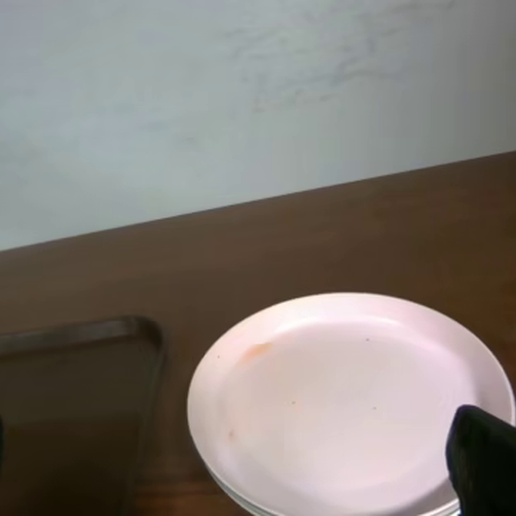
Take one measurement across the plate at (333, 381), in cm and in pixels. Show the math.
Actual span ≈ 18.9 cm
Opposite edges: (188, 404), (515, 404)
Apparent span = 515 - 188 = 327 px
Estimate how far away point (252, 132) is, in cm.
58.1
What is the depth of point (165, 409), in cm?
33.5
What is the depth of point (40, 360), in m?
0.42
